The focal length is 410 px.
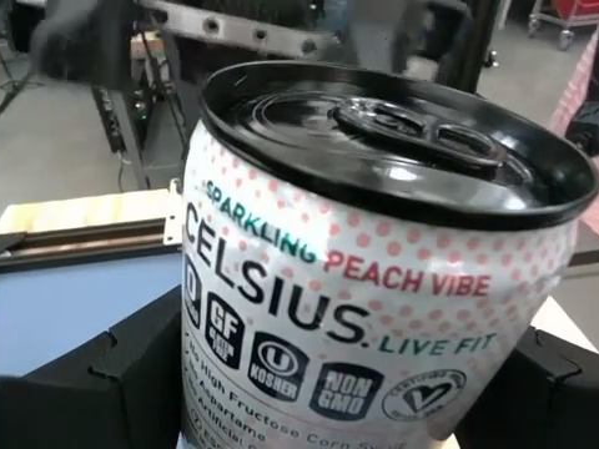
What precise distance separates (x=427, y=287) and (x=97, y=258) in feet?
2.233

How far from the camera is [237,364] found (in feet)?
0.203

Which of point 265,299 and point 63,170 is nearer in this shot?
point 265,299

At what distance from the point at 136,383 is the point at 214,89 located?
0.050 meters

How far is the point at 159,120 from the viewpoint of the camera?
2.516 m

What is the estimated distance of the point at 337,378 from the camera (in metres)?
0.058

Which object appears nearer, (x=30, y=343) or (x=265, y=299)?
(x=265, y=299)

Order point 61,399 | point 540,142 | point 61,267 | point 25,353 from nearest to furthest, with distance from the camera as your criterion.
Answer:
point 61,399
point 540,142
point 25,353
point 61,267

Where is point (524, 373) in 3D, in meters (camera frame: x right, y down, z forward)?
(0.036, 0.024, 0.067)

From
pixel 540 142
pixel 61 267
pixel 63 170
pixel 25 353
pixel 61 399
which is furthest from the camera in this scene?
pixel 63 170

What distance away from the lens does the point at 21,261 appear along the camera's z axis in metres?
0.608

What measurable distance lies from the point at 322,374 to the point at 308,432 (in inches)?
0.50

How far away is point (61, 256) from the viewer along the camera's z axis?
0.624 metres

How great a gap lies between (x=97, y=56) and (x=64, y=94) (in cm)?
375.9

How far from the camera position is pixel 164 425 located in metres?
0.075

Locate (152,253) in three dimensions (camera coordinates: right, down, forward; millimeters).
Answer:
(-243, 48, 651)

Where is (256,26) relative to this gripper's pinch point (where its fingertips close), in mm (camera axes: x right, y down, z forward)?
(-24, -118, 89)

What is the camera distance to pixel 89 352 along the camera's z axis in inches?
2.51

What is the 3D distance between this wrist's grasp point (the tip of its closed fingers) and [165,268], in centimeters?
56.4

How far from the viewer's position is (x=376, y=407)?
0.199 ft

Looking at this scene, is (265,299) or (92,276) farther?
(92,276)

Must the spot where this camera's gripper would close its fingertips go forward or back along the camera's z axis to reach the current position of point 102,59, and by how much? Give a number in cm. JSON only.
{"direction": "forward", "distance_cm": 7.5}

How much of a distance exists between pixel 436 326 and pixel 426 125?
0.131 feet

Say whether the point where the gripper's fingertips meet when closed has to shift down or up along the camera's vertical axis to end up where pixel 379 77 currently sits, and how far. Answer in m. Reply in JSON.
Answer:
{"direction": "up", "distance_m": 0.053}

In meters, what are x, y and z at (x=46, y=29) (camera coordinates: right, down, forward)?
(-0.115, -0.089, 0.175)

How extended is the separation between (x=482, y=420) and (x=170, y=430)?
0.198 ft

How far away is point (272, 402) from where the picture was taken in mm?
62
